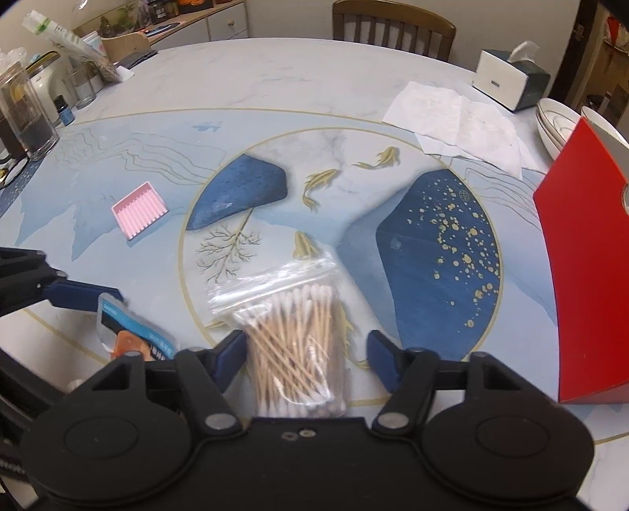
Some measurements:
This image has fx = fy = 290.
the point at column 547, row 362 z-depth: 5.9 inches
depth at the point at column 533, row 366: 6.0 inches
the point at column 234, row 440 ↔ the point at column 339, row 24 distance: 48.1 inches
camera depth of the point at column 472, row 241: 8.0 inches
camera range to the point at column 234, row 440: 2.0 inches
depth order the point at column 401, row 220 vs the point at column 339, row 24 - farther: The point at column 339, row 24
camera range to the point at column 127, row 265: 7.7 inches
